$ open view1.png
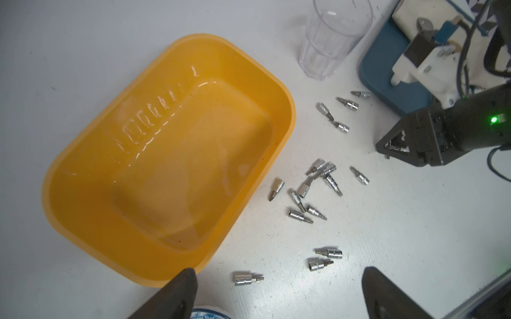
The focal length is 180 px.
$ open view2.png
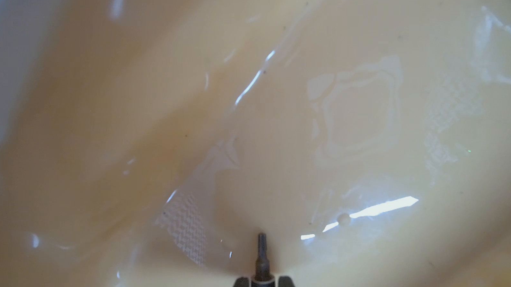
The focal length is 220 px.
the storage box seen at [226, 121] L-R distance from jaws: left by 0.7 cm
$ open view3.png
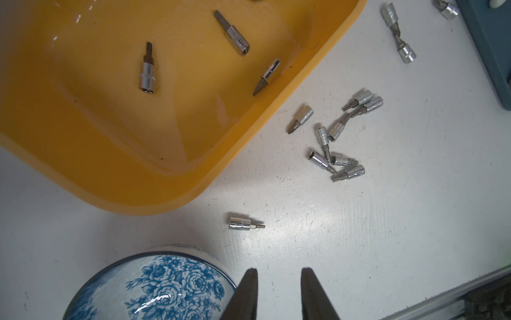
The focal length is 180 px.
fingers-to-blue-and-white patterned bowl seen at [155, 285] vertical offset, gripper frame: down by 7.6 cm
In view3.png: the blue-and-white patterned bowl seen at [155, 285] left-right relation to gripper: left
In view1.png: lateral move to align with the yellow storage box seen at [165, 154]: left by 13.3 cm
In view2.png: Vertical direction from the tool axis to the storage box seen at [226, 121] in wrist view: up
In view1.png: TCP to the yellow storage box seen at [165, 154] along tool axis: 16.1 cm
